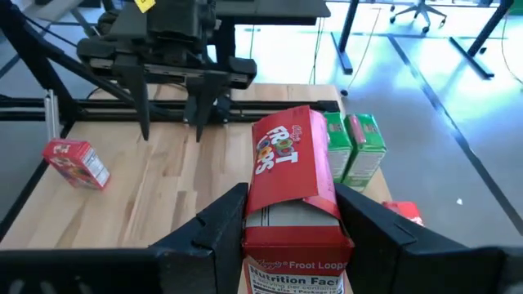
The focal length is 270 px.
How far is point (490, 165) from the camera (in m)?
1.815
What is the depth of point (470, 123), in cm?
208.9
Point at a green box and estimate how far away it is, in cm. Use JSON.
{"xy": [340, 145], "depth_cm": 35.5}
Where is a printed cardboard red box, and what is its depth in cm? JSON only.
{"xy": [298, 245], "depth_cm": 8.2}
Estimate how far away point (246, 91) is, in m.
0.840
